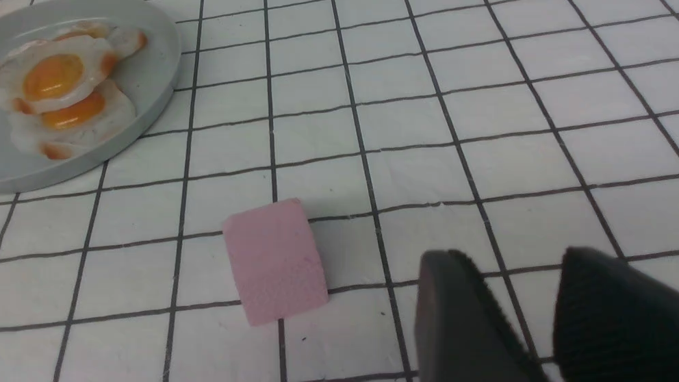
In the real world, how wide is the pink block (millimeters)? Somewhere near 34 mm.
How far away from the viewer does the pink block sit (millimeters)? Its depth is about 253 mm.
